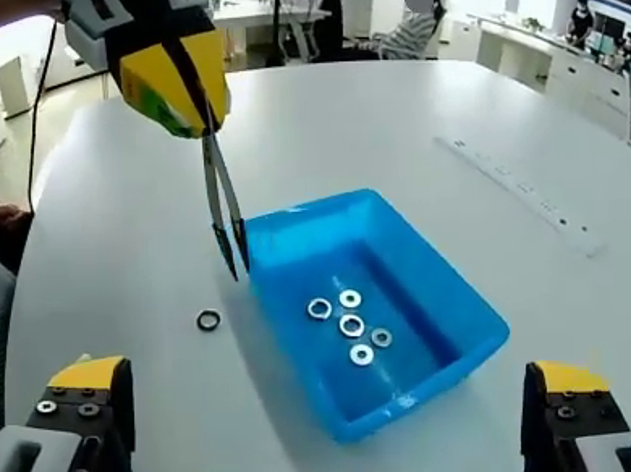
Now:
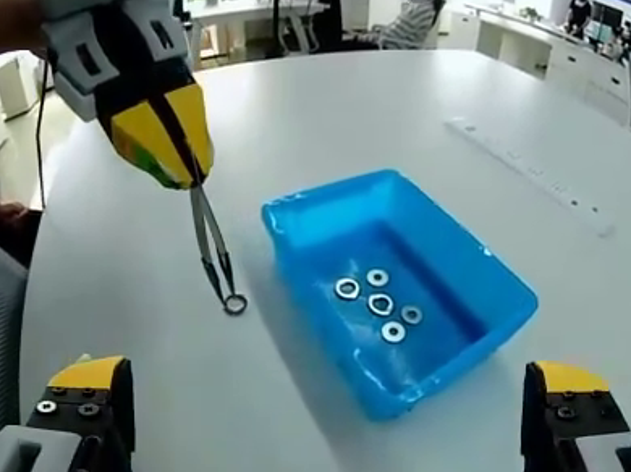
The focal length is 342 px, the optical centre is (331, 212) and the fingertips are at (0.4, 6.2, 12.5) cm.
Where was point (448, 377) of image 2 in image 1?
[415, 402]
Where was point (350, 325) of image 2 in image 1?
[318, 347]
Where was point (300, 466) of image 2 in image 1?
out of view
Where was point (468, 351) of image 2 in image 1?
[436, 377]
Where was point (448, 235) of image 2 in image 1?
[423, 257]
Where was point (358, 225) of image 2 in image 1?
[334, 244]
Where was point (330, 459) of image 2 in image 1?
out of view
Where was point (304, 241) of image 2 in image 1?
[279, 260]
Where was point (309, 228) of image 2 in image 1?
[284, 247]
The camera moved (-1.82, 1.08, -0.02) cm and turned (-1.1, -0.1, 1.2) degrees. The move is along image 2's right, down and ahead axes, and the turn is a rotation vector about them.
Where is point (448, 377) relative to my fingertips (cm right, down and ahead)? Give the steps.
In image 1: (415, 402)
Lens distortion: too large to triangulate
Depth ≈ 14.6 cm
Right of the camera ≈ 5.7 cm
Down from the camera ≈ 8.0 cm
From the fingertips = (right, down, depth) − fingertips = (5.7, 8.0, 14.6) − (0.4, 6.2, 12.5) = (5.3, 1.8, 2.1) cm
If I closed now, would that point be between the fingertips? no
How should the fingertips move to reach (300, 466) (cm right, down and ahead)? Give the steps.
In image 1: out of view, so can't triangulate
Depth ≈ 15.0 cm
Right of the camera ≈ -1.8 cm
Down from the camera ≈ 14.0 cm
From the fingertips = (right, down, depth) − fingertips = (-1.8, 14.0, 15.0) − (0.4, 6.2, 12.5) = (-2.2, 7.8, 2.5) cm
If I closed now, would that point be between the fingertips? no
